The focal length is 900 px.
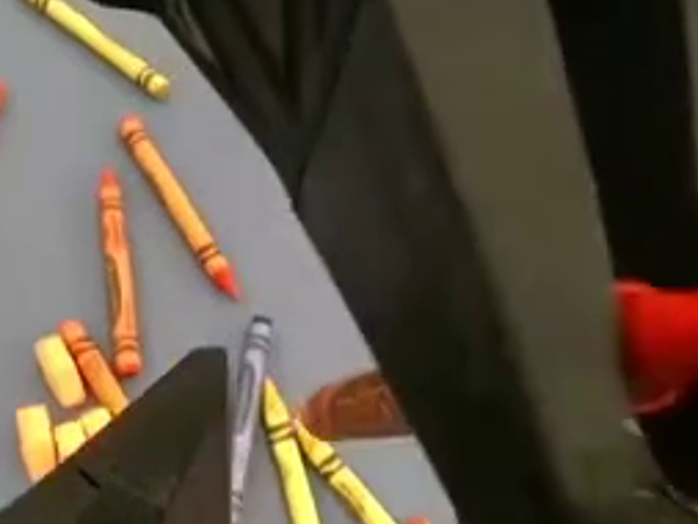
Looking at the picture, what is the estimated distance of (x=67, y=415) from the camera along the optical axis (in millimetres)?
305

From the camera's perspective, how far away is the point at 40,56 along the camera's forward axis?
381mm

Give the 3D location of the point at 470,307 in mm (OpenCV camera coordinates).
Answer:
(8, 3, 58)

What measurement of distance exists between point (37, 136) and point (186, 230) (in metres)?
0.076

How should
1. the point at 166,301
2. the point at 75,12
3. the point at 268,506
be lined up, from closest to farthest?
the point at 268,506
the point at 166,301
the point at 75,12

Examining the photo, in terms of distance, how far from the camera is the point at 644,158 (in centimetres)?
6.2

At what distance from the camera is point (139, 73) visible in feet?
1.263

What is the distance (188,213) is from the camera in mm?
355

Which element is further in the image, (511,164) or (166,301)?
(166,301)

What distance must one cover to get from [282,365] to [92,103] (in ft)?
0.465

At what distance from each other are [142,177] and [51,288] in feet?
0.212

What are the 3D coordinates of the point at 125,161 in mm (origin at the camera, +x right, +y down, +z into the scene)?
(-94, -42, 367)

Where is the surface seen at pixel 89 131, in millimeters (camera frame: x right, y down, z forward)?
(-110, -56, 369)

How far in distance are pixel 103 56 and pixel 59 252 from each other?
0.335 ft

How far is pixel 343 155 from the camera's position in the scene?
6.8 centimetres

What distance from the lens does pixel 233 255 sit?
361mm

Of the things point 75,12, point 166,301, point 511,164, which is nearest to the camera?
point 511,164

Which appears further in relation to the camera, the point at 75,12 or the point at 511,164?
the point at 75,12

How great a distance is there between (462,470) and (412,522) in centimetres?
27.0

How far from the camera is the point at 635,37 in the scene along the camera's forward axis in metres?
0.065

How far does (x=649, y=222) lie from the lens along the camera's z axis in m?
0.061

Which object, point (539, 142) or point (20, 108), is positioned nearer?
point (539, 142)

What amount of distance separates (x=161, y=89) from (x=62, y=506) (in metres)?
0.340
